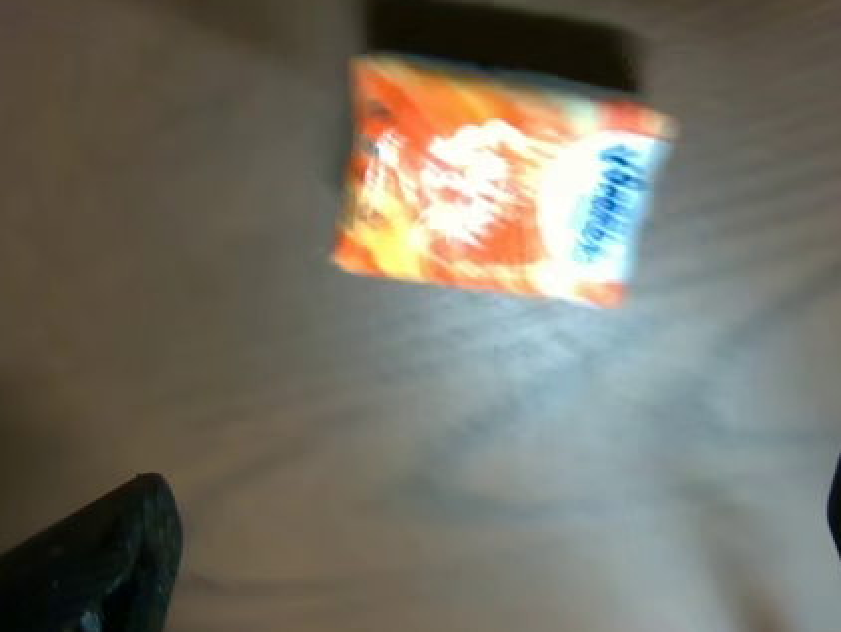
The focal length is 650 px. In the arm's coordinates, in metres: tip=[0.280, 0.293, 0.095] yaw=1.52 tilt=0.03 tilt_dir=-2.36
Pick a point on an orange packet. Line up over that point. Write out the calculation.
Orange packet: pixel (505, 166)
Where the gripper would land: (497, 297)
Error right in the picture ≈ 0.002 m
Error up in the picture ≈ 0.035 m
Picture right, in the arm's axes = (cos(yaw), sin(yaw)) = (cos(1.52), sin(1.52)) = (0.051, 0.999)
Picture up, in the arm's axes = (-sin(yaw), cos(yaw)) = (-0.999, 0.051)
Move = error right × picture right + error up × picture up = 0.002 × (0.051, 0.999) + 0.035 × (-0.999, 0.051) = (-0.035, 0.004) m
Target = tip + move = (0.280, 0.293) + (-0.035, 0.004) = (0.245, 0.297) m
Distance to move = √((-0.035)² + 0.004²) = 0.035 m
Lined up before moving (within 0.02 m)? 0.035 ≥ 0.02, so no
